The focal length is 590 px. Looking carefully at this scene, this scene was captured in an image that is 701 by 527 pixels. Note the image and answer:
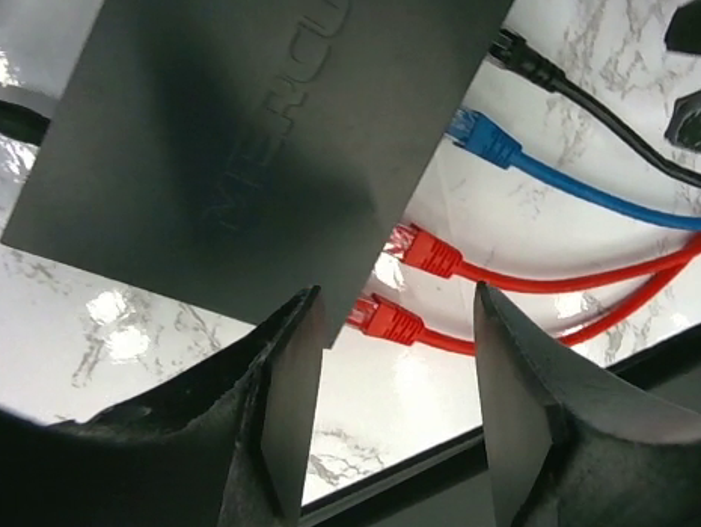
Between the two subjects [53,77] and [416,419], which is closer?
[53,77]

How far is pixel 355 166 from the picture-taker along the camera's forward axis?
0.579 ft

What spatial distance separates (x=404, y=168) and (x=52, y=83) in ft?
0.339

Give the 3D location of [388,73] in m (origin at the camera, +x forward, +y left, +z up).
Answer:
(0.169, -0.011, 0.055)

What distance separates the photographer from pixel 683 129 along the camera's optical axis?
14.1cm

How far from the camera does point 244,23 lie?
0.153 m

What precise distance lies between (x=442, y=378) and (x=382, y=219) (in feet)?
0.309

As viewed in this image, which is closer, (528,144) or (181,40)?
(181,40)

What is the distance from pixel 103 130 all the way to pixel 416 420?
16.9 centimetres

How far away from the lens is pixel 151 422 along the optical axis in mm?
73

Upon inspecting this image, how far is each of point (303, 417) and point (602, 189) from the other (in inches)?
6.80

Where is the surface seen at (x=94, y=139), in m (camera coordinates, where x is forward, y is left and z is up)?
(0.154, 0.065, 0.032)

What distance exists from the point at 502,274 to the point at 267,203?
11.0cm

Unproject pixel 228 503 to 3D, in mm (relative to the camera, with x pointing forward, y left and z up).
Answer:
(72, 14, -28)

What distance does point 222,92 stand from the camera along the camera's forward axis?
0.521 feet

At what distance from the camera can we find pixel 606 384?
0.282 feet

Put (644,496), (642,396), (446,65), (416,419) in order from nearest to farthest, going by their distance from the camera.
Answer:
(644,496), (642,396), (446,65), (416,419)

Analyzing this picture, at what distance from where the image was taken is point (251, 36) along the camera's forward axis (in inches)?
6.11

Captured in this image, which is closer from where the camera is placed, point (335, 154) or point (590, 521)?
point (590, 521)

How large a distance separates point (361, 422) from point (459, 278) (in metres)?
0.071

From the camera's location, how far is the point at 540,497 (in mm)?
81

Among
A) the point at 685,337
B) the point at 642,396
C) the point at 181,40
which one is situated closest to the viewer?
the point at 642,396

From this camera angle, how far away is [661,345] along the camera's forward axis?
28.9 cm
